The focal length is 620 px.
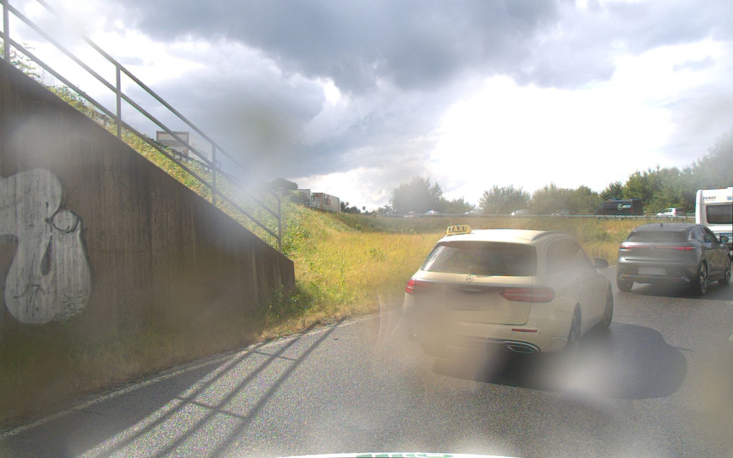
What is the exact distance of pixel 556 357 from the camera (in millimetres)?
5974

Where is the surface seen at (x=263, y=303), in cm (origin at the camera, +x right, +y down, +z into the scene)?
(-207, 142, 1168)

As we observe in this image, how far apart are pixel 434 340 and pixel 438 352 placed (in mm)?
155

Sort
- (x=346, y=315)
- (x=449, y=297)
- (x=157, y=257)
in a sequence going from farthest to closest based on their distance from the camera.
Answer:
1. (x=346, y=315)
2. (x=157, y=257)
3. (x=449, y=297)

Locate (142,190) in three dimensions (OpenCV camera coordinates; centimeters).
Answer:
(-353, -51, 945)

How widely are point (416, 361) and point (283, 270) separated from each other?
6293mm

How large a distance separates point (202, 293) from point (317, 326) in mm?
2390

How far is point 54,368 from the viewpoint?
661 centimetres

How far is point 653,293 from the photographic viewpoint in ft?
44.3

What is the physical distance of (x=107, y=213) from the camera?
8.81 m

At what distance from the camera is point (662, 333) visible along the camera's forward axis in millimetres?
8929

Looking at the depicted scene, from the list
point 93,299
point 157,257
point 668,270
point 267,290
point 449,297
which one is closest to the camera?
point 449,297

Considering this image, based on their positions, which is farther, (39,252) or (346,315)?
(346,315)

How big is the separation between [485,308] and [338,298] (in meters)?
7.07

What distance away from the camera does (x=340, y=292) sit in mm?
14068

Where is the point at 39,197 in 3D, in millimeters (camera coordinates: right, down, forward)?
(-4177, -326, 7740)

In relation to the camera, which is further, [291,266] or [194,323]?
[291,266]

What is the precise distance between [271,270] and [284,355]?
503cm

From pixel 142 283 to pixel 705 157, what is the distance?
82265mm

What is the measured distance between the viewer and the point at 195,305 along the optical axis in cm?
1031

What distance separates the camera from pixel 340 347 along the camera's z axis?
7.77 meters

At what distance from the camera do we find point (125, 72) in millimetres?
9446
